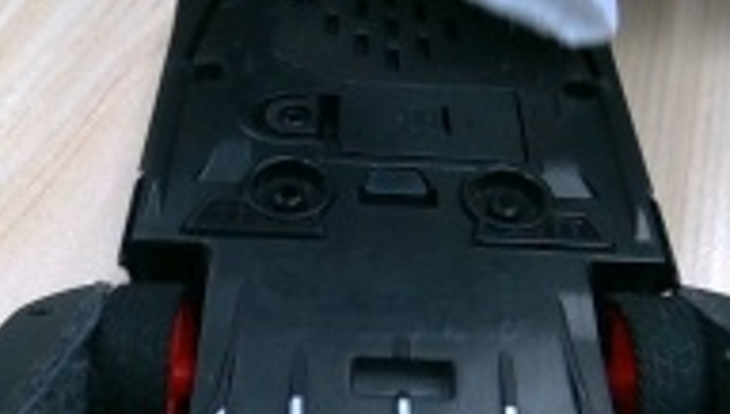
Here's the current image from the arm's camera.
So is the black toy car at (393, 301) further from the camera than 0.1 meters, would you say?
No.
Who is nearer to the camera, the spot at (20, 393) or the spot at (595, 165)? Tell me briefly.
The spot at (20, 393) sits closer.
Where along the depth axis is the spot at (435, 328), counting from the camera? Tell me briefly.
0.082 meters.
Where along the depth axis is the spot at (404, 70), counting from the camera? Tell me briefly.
0.114 meters or so.
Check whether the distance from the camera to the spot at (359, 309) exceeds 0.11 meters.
No.
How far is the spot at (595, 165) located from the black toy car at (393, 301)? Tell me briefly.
It's about 0.033 meters.
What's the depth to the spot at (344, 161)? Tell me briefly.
Estimated at 0.099 meters.
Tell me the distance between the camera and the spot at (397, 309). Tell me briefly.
0.084 meters.
